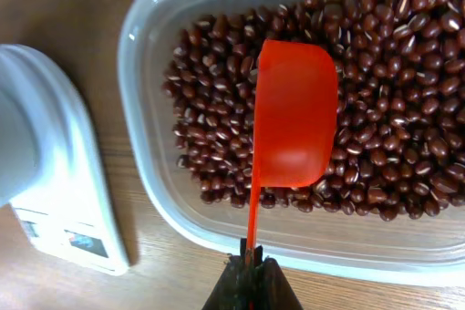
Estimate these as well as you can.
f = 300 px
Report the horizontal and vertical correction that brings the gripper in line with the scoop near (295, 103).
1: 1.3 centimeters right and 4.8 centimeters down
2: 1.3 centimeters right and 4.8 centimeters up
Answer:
2
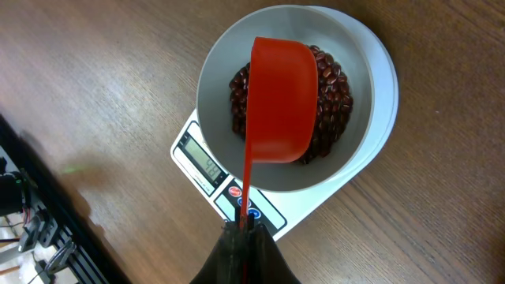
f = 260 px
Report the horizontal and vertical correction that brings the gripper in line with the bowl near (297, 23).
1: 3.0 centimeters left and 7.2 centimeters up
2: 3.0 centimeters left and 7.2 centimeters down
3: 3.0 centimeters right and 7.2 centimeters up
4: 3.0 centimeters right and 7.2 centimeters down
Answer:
3
